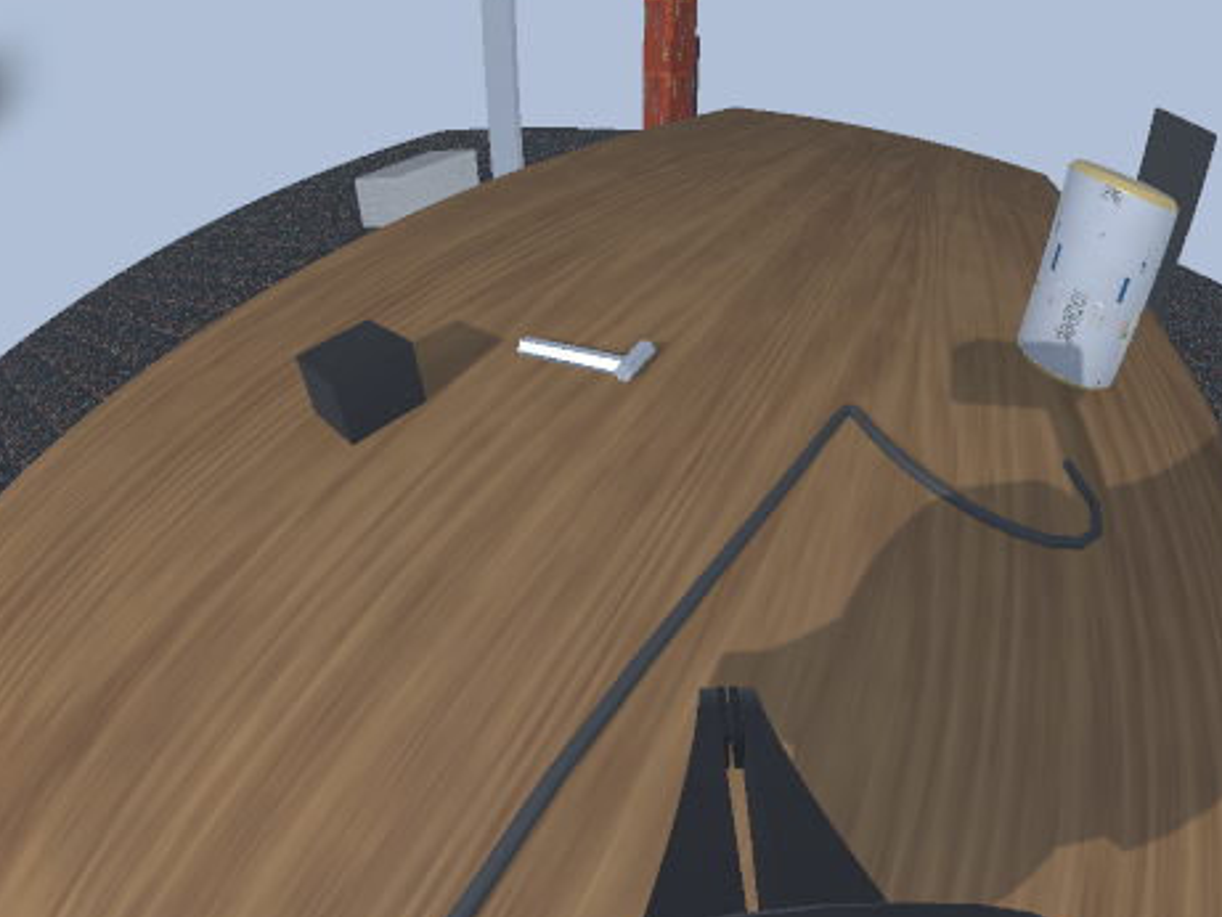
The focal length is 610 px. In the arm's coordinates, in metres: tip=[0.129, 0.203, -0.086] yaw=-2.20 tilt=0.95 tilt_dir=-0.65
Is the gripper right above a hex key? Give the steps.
Hex key: pixel (589, 359)
Going straight down, the gripper lands at: (724, 709)
Error right in the picture ≈ -0.056 m
Error up in the picture ≈ 0.166 m
Picture right, in the arm's axes = (cos(yaw), sin(yaw)) = (cos(-2.20), sin(-2.20)) = (-0.589, -0.808)
Picture up, in the arm's axes = (-sin(yaw), cos(yaw)) = (0.808, -0.589)
Move = error right * picture right + error up * picture up = -0.056 * (-0.589, -0.808) + 0.166 * (0.808, -0.589) = (0.167, -0.053) m
New position = tip + move = (0.129, 0.203) + (0.167, -0.053) = (0.296, 0.150) m
Distance to move = sqrt(0.167^2 + (-0.053)^2) = 0.175 m
Lined up (within 0.02 m)? 0.175 >= 0.02, so no
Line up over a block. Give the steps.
Block: pixel (361, 380)
Going straight down, the gripper lands at: (724, 709)
Error right in the picture ≈ -0.146 m
Error up in the picture ≈ 0.119 m
Picture right, in the arm's axes = (cos(yaw), sin(yaw)) = (cos(-2.20), sin(-2.20)) = (-0.589, -0.808)
Picture up, in the arm's axes = (-sin(yaw), cos(yaw)) = (0.808, -0.589)
Move = error right * picture right + error up * picture up = -0.146 * (-0.589, -0.808) + 0.119 * (0.808, -0.589) = (0.182, 0.048) m
New position = tip + move = (0.129, 0.203) + (0.182, 0.048) = (0.311, 0.251) m
Distance to move = sqrt(0.182^2 + 0.048^2) = 0.188 m
Lined up before the move (within 0.02 m)? 0.188 >= 0.02, so no
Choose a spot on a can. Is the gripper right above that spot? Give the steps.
Can: pixel (1096, 274)
Going straight down, the gripper lands at: (724, 709)
Error right in the picture ≈ 0.197 m
Error up in the picture ≈ 0.189 m
Picture right, in the arm's axes = (cos(yaw), sin(yaw)) = (cos(-2.20), sin(-2.20)) = (-0.589, -0.808)
Picture up, in the arm's axes = (-sin(yaw), cos(yaw)) = (0.808, -0.589)
Move = error right * picture right + error up * picture up = 0.197 * (-0.589, -0.808) + 0.189 * (0.808, -0.589) = (0.037, -0.270) m
New position = tip + move = (0.129, 0.203) + (0.037, -0.270) = (0.166, -0.067) m
Distance to move = sqrt(0.037^2 + (-0.270)^2) = 0.273 m
Lined up (within 0.02 m)? 0.273 >= 0.02, so no
